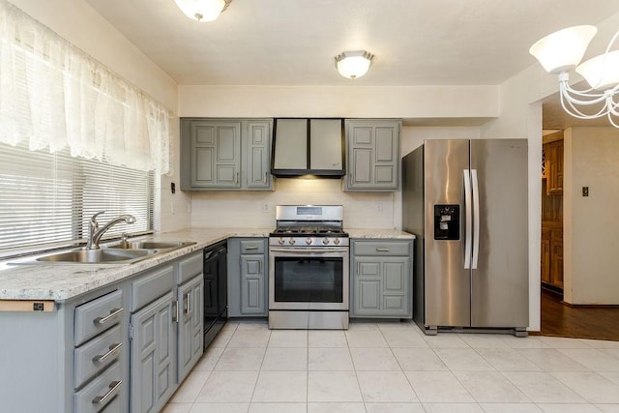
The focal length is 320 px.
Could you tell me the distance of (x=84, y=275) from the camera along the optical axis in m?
1.26

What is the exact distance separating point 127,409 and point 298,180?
268cm

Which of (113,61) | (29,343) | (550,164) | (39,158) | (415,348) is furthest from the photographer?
(550,164)

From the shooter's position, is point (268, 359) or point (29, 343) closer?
point (29, 343)

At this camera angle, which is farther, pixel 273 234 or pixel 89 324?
pixel 273 234

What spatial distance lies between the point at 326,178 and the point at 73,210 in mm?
2343

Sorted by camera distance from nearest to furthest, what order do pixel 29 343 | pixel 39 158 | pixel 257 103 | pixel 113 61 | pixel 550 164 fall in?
pixel 29 343 → pixel 39 158 → pixel 113 61 → pixel 257 103 → pixel 550 164

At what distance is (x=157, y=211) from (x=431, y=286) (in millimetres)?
2675

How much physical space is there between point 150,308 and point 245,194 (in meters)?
2.24

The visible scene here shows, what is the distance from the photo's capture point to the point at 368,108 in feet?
11.1

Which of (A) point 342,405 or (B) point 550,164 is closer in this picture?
(A) point 342,405

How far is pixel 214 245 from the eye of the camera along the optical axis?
2.69m

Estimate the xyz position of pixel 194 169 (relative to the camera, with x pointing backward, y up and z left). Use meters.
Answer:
(-3.43, 0.40, 1.24)

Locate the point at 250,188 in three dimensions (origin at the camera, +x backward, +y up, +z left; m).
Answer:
(-3.44, 0.20, 0.64)

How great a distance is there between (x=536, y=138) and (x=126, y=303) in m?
3.42

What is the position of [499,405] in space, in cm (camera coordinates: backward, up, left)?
(-189, -119, -113)

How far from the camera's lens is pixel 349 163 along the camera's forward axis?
3400 millimetres

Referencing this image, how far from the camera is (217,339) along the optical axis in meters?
2.81

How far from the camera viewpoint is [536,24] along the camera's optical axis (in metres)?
2.19

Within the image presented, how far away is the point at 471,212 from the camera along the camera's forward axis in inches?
111

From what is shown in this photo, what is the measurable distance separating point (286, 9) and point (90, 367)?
2147 millimetres

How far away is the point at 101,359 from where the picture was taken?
1.24m

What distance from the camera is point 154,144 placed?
9.36 feet
